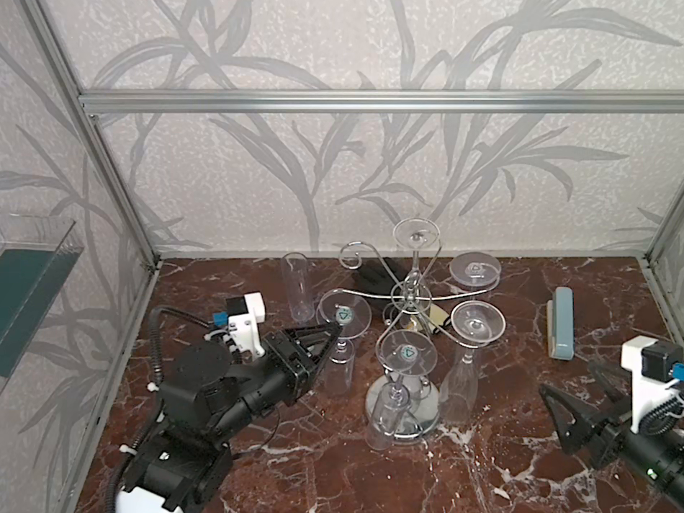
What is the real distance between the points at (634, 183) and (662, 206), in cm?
10.1
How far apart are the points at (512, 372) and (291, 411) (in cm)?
43.3
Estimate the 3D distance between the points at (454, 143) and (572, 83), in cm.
23.7
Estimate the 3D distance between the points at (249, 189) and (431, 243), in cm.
53.2
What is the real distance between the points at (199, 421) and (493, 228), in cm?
88.6
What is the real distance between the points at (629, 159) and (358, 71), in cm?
58.8
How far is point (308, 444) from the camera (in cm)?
94.3
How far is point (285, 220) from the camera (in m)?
1.208
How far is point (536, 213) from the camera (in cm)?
120.7
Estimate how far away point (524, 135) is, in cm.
105.5
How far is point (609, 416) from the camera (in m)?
0.539
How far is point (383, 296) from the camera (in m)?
0.729
